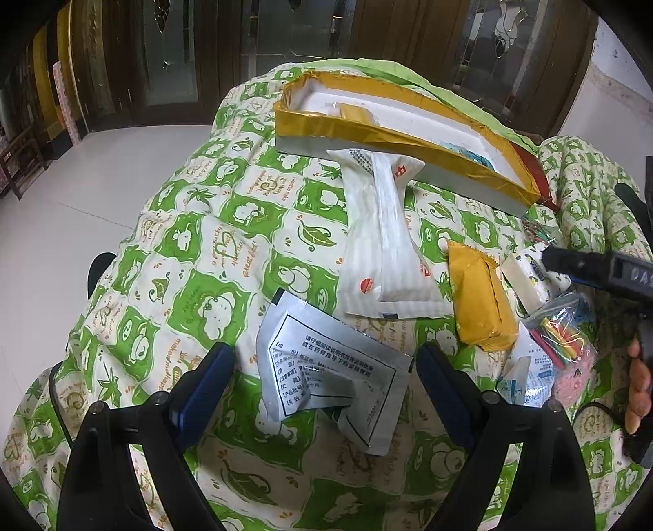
1. If I'm looking through this camera, how far away is point <467, 316>, in centimetres?
13.4
2. If I'm looking through this camera, how far away is point <216, 209>, in centimetres?
16.3
3. If I'm looking through this camera, how far away is point <134, 188>, in centimetres?
83.0
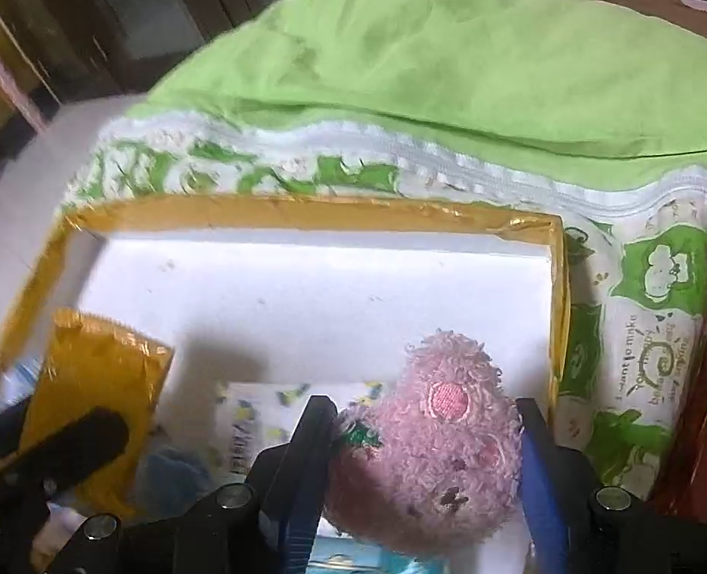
4. If I'm looking through this camera, how far away is point <95, 495>, in centimetres?
14.2
5. If I'm looking through this camera, how far away is point <652, 189>, in centimetres?
16.8
6. If I'm looking through this camera, how far away is point <358, 101>, in centimetres?
20.9
